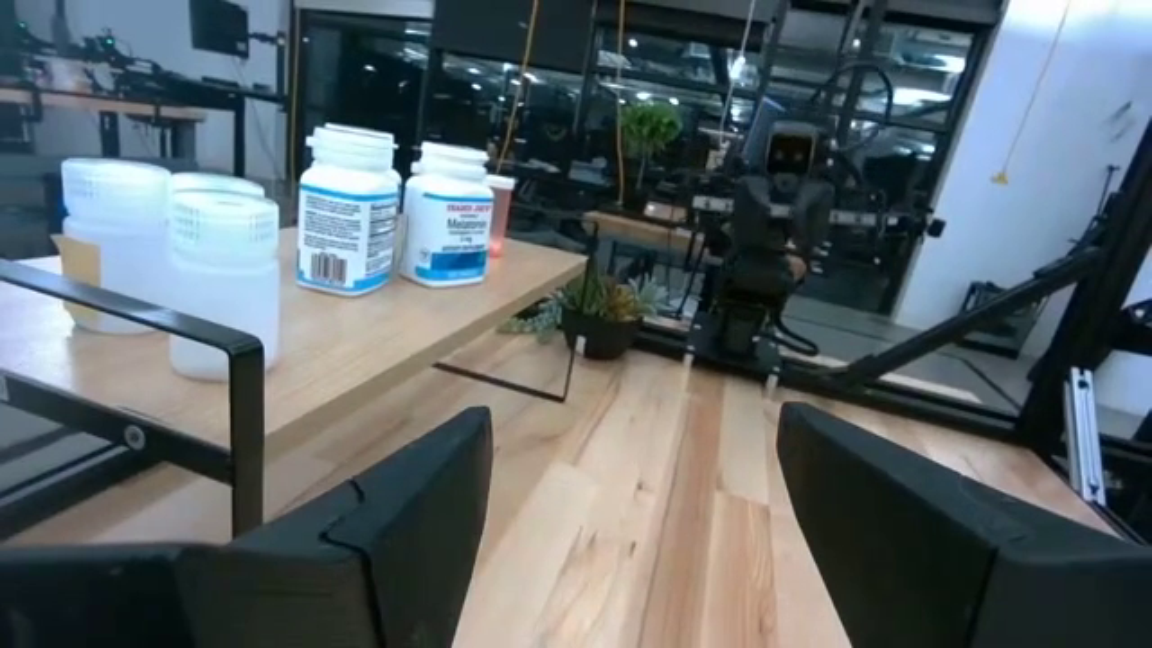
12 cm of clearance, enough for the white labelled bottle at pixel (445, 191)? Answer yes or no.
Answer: yes
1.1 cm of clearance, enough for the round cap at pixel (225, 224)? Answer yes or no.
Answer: no
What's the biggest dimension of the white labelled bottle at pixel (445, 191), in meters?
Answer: 0.083 m
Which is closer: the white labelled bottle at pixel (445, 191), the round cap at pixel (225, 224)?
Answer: the round cap
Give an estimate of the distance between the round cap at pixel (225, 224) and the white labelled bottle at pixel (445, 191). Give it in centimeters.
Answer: 16.5 cm
